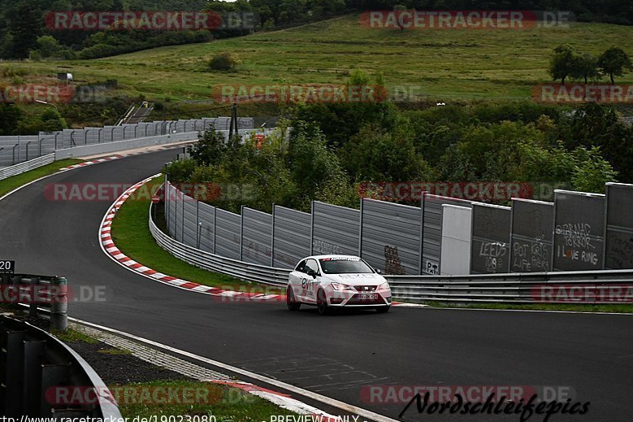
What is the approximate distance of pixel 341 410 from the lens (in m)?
9.04

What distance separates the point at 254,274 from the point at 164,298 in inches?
208

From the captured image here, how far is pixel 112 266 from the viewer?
35571mm

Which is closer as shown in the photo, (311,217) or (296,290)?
(296,290)

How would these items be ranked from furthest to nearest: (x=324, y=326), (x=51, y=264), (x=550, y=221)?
(x=51, y=264) → (x=550, y=221) → (x=324, y=326)

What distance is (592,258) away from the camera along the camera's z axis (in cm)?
1869

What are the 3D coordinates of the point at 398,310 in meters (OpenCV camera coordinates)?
(1.91, 2.31, 19.77)

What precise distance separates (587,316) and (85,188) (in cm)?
4416

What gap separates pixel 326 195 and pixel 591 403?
91.2 ft

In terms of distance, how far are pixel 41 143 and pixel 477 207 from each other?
51.9 m

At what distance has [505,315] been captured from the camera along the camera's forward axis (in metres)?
16.8

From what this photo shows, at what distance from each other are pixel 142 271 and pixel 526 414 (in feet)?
91.5

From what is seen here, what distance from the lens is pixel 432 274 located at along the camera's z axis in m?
23.7

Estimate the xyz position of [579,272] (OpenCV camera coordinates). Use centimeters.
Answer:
(554, 130, 1786)

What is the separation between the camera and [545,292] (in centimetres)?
1887

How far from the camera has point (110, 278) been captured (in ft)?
105

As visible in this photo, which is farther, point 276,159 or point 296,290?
point 276,159

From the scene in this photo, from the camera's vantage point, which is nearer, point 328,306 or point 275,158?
point 328,306

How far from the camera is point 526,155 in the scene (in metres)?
39.6

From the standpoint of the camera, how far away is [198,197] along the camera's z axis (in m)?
44.3

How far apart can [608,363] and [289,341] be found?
568cm

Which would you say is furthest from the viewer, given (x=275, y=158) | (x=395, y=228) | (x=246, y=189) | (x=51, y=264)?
(x=275, y=158)

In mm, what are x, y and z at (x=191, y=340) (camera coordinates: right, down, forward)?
(-2251, 2324, 15242)
